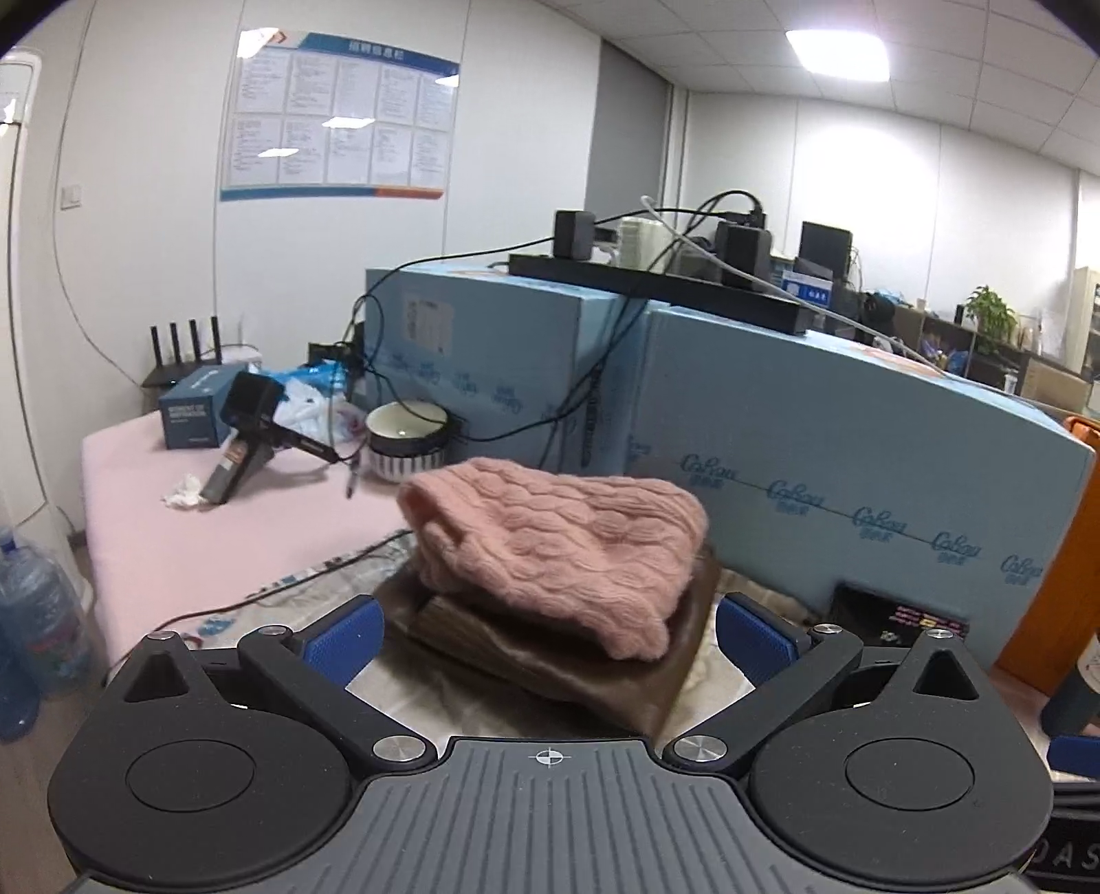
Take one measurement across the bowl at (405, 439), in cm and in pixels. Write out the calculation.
Physical span ~ 11.4 cm
Edges: (365, 438), (448, 445)
Span in pixels = sqrt((448 - 365)**2 + (445 - 438)**2) = 83 px
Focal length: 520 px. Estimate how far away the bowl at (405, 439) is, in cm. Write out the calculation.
Distance from the camera = focal length * physical span / span in pixels = 520 * 11.4 / 83 = 71.4 cm
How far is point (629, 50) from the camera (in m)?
2.703
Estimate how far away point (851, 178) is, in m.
2.803
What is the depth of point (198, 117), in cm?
121.0
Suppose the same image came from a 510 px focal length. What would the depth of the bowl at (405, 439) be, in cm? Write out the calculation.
Distance from the camera = focal length * physical span / span in pixels = 510 * 11.4 / 83 = 70.0 cm
